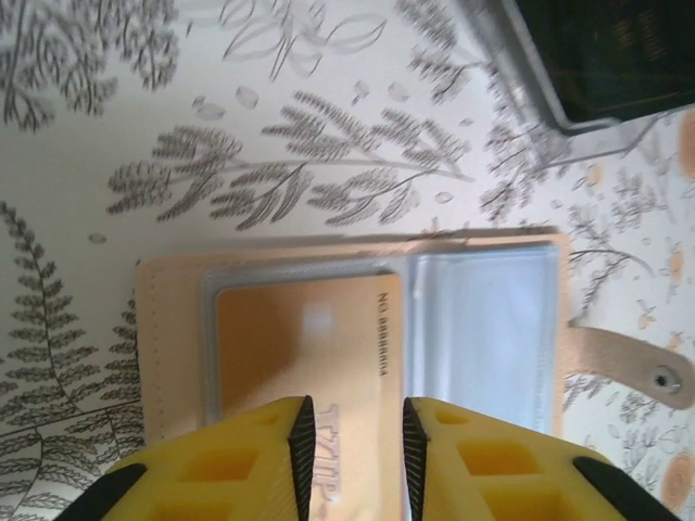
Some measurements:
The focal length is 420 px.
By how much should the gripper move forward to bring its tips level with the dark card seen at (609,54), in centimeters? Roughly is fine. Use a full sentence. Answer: The axial distance from the jaws to the dark card seen at (609,54) is 8 cm.
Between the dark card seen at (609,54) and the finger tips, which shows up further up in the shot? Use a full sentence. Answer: The dark card seen at (609,54) is further up in the shot.
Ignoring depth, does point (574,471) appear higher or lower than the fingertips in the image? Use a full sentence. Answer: Point (574,471) is lower in the image.
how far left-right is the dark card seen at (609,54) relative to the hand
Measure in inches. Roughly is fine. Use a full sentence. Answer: I need to move sideways to line up with the dark card seen at (609,54), and the move is 3 in right.
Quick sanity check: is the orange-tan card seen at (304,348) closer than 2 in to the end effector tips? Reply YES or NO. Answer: YES
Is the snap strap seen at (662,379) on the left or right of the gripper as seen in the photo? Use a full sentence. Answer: Relative to the gripper, the snap strap seen at (662,379) is on the right.
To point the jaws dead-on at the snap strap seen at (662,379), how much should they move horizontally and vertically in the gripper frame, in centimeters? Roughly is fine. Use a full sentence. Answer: To line the gripper up with the snap strap seen at (662,379) in its own frame, it should move 12 cm right and 4 cm down.
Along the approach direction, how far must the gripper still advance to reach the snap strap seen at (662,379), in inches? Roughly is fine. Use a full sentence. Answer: In the gripper's forward direction, the gap from the tips to the snap strap seen at (662,379) measures 2 in.
